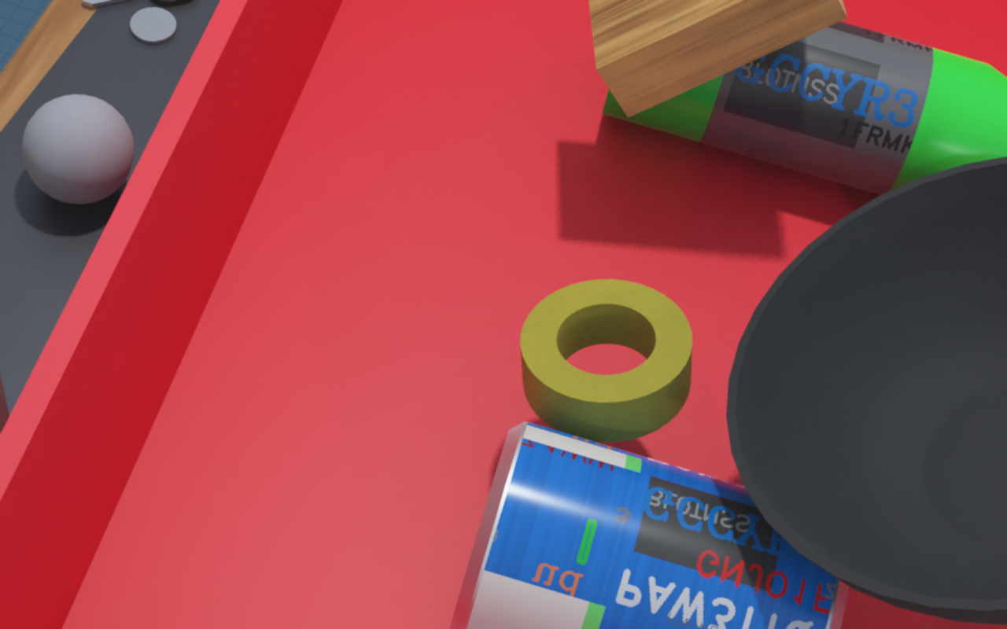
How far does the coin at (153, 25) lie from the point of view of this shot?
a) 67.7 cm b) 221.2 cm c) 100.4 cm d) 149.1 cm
a)
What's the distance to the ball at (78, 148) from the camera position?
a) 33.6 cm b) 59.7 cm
b)
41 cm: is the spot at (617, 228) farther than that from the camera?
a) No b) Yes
b)
